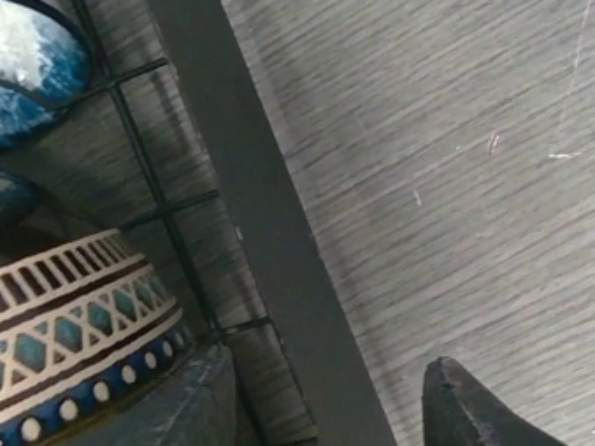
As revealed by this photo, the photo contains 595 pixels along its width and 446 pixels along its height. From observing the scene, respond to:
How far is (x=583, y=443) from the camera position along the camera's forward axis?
8.18 inches

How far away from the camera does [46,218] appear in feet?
0.535

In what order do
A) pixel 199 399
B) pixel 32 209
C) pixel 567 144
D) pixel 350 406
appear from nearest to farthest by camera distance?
pixel 199 399 < pixel 32 209 < pixel 567 144 < pixel 350 406

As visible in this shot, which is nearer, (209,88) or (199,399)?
(199,399)

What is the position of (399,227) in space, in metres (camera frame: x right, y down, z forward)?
(0.029, 0.001, 0.213)

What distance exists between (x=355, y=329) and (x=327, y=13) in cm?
8.8

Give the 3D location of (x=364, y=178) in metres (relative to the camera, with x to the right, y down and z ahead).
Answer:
(0.019, -0.012, 0.213)

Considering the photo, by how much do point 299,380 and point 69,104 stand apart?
0.104m

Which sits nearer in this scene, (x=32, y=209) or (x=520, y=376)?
(x=32, y=209)

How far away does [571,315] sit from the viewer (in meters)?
0.204

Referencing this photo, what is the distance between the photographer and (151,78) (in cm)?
22.4

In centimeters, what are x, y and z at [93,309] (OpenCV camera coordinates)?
(-4.0, 1.7, 15.1)

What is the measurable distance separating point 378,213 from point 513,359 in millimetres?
56

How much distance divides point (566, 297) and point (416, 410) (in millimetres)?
54

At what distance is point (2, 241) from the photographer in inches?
5.94

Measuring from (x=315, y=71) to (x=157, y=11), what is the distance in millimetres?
48

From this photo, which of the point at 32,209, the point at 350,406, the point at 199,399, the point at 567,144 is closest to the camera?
the point at 199,399

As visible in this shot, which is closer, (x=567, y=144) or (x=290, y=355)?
(x=567, y=144)

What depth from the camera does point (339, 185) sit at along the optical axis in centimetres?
21.5

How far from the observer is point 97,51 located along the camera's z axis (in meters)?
0.225

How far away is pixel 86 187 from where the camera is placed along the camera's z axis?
23.3 cm

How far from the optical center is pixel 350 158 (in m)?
0.214

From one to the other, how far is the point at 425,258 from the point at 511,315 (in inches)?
1.13
